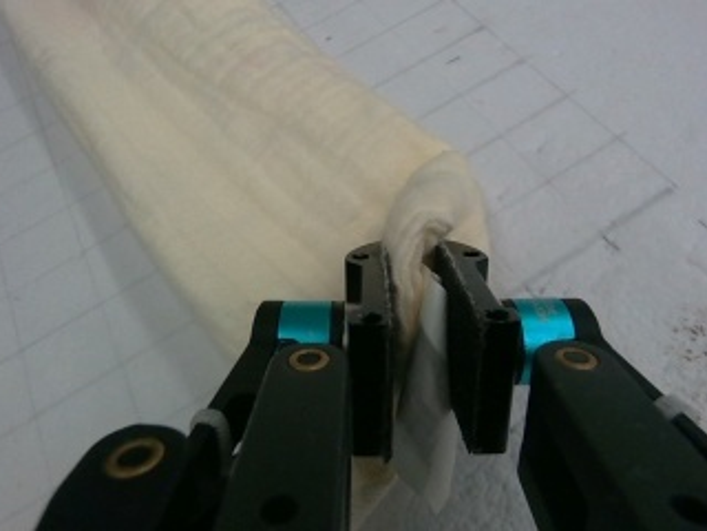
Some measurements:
**Question:** Is point (186, 275) nearer to the point the photo was taken from than the cloth at (228, 144)?
A. Yes B. No
**Answer:** A. Yes

**Question:** Seen from the camera, which is farther off, point (560, 264) or point (537, 67)?
A. point (537, 67) B. point (560, 264)
**Answer:** A. point (537, 67)

**Question:** Estimate the distance from the camera to point (615, 361).
A. 6.7 centimeters B. 13.4 centimeters
**Answer:** A. 6.7 centimeters

**Question:** As seen in the photo, which lies farther from the camera: point (142, 74) or point (102, 339)?
A. point (142, 74) B. point (102, 339)
**Answer:** A. point (142, 74)

**Question:** Let me know the depth of point (341, 94).
A. 28.6 centimeters B. 14.4 centimeters
**Answer:** B. 14.4 centimeters

**Question:** Please compute the straight-line distance between point (142, 74) and the cloth at (228, 144).
A. 5.2 centimeters B. 9.2 centimeters
**Answer:** A. 5.2 centimeters

**Question:** Tell me the distance between point (615, 361) and point (102, 339).
A. 26.0 centimeters B. 5.4 centimeters C. 57.1 centimeters D. 11.8 centimeters
**Answer:** D. 11.8 centimeters

